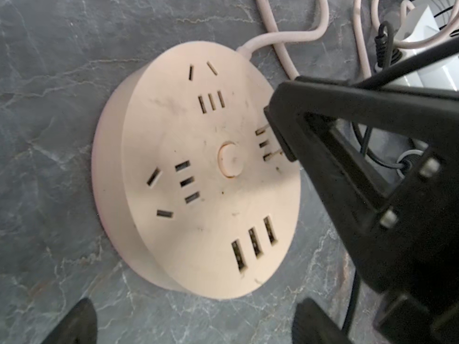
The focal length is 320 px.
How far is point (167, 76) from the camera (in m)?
0.131
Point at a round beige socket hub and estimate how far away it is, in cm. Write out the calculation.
Pixel: (196, 180)
Edge pixels: (154, 59), (235, 296)
Size in pixels = sqrt((235 - 154)**2 + (296 - 59)**2) = 250 px
Actual size ~ 9.7 cm
Depth = focal length * actual size / size in pixels = 320 * 9.7 / 250 = 12.4 cm
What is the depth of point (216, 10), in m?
0.204
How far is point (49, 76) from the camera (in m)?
0.130
